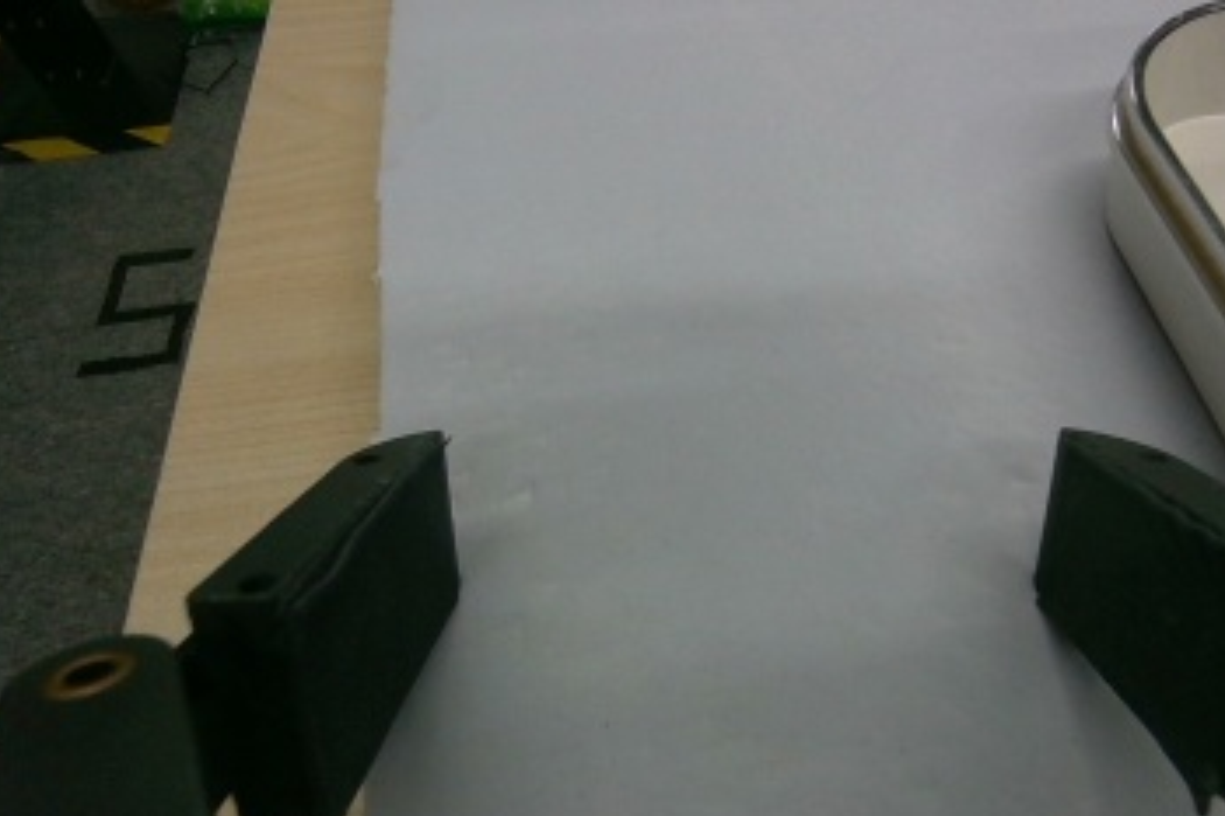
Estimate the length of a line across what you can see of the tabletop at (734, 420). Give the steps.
True span ≈ 13.1 cm
Edges: (383, 420), (1205, 420)
Span in pixels = 1205 - 383 = 822 px
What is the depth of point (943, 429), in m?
0.119
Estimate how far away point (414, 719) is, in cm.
9.8
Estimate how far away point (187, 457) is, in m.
0.136
